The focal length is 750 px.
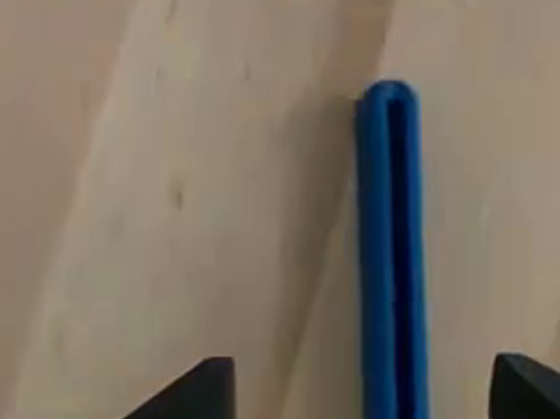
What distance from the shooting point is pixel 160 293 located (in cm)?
12.8

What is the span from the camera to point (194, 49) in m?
0.14

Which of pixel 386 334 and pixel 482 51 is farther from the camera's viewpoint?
pixel 482 51

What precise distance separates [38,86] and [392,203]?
65 mm

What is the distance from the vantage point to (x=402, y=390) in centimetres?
10.7

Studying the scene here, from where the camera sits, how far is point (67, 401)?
12.5 centimetres

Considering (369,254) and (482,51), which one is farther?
(482,51)

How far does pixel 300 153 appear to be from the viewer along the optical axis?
13.1cm

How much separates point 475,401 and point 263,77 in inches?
2.65

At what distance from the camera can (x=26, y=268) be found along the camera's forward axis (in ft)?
0.42

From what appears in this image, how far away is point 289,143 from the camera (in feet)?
0.43

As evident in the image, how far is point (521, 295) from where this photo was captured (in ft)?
0.42

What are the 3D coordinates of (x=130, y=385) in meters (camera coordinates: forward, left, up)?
(0.125, 0.025, -0.030)

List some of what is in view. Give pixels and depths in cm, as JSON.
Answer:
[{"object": "blue handle", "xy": [386, 321], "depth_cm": 10.5}]

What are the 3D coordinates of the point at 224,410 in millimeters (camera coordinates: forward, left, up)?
(92, 7, -25)

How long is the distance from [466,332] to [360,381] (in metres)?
0.02

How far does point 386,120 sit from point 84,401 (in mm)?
68
